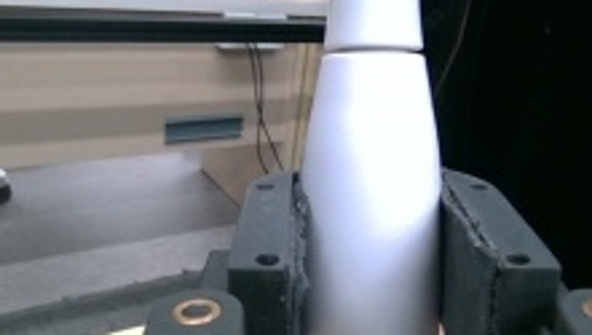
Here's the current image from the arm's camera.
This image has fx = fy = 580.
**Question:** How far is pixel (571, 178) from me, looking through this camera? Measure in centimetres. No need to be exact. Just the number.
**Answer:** 129

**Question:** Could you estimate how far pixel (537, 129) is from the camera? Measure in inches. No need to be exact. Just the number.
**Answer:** 54

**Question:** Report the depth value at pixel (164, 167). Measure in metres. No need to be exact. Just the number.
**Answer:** 2.23

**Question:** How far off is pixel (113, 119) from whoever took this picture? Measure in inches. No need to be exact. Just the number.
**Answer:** 55

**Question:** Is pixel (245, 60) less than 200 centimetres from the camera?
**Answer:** Yep.

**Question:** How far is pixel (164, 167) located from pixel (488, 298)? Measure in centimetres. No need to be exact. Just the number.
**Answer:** 221

